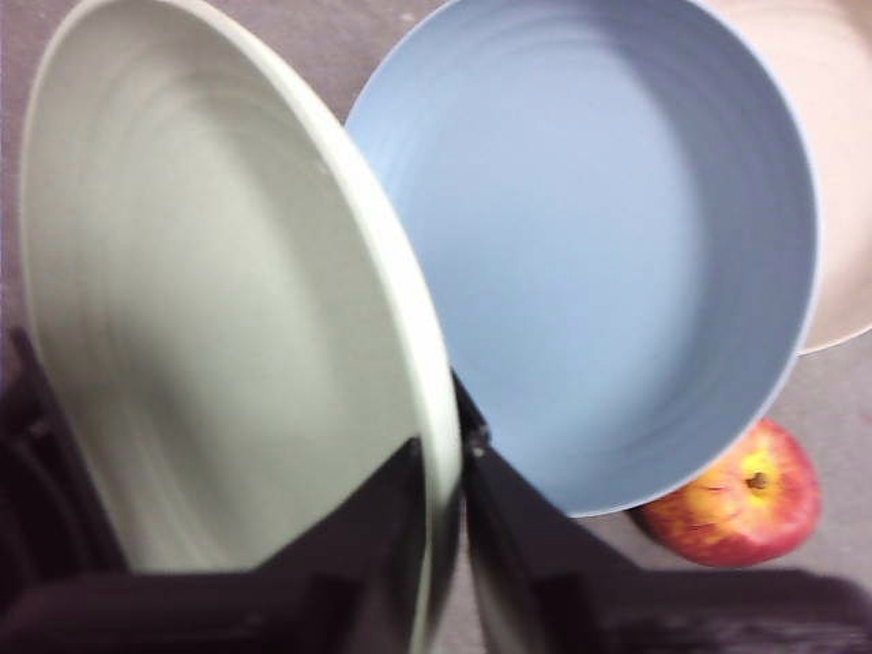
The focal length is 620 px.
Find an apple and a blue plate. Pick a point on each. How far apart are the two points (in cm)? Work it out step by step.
Apple: at (752, 507), depth ≈ 26.4 cm
Blue plate: at (589, 162), depth ≈ 23.7 cm
Offset in the image plane ≈ 15.9 cm
Depth offset = 26.4 - 23.7 = 2.7 cm
Straight-line distance = sqrt(offset in the image plane^2 + depth offset^2) = sqrt(15.9^2 + 2.7^2) = 16.1 cm
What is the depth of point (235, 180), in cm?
15.9
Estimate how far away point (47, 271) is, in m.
0.21
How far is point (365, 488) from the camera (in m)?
0.10
